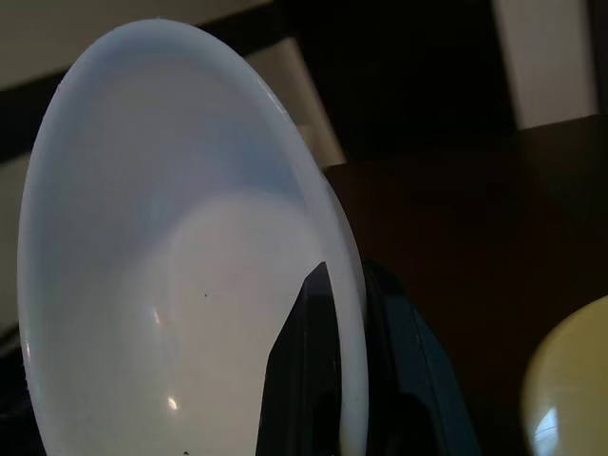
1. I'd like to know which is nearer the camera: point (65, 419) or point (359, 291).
The nearer one is point (359, 291).
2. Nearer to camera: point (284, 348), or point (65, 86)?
Point (284, 348) is closer to the camera.
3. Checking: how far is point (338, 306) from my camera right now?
The depth is 6.8 centimetres.
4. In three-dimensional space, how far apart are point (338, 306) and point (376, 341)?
Roughly 0.9 centimetres in a straight line.
